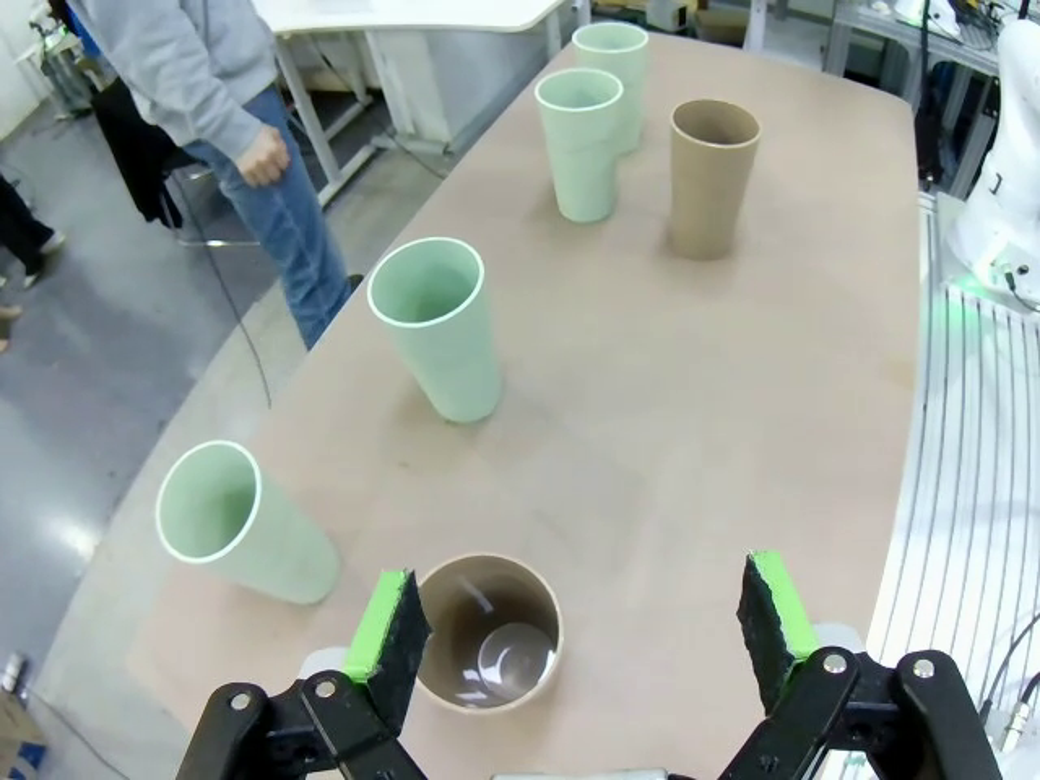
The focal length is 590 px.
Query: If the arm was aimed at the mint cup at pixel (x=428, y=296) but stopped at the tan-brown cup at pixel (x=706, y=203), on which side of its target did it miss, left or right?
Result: right
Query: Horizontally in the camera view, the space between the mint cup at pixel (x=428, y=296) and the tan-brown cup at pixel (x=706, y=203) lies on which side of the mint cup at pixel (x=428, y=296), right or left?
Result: right
